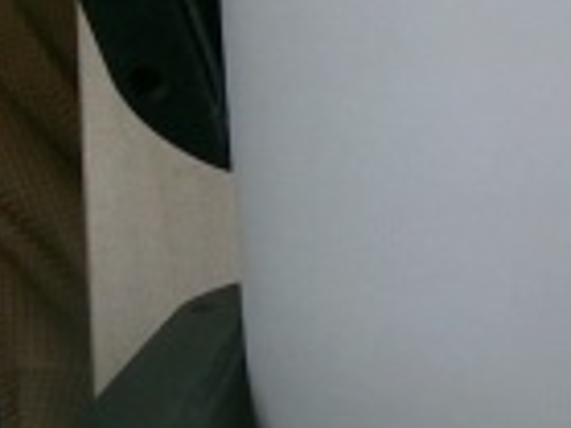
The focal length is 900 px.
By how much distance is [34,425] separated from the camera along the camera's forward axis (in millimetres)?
249

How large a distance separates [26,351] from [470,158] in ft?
0.720

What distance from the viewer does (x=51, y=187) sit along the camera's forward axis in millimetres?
277

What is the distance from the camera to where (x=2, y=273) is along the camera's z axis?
0.870 ft

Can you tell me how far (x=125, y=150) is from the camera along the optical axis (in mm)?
177

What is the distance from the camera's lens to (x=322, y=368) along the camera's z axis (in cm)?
6.2

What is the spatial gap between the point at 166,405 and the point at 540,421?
28mm

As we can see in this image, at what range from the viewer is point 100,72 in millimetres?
182

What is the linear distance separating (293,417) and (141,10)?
3.8cm

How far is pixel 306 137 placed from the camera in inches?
2.46

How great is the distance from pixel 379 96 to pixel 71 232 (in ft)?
0.735

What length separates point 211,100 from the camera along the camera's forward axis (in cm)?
8.6

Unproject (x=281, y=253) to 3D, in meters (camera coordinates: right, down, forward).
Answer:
(0.000, 0.003, 0.065)

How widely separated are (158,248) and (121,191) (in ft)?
0.044

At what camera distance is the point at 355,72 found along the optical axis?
2.34 inches

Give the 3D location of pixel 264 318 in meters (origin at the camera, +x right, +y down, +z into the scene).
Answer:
(-0.001, 0.008, 0.068)

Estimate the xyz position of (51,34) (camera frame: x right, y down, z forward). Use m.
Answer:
(-0.069, -0.054, 0.302)
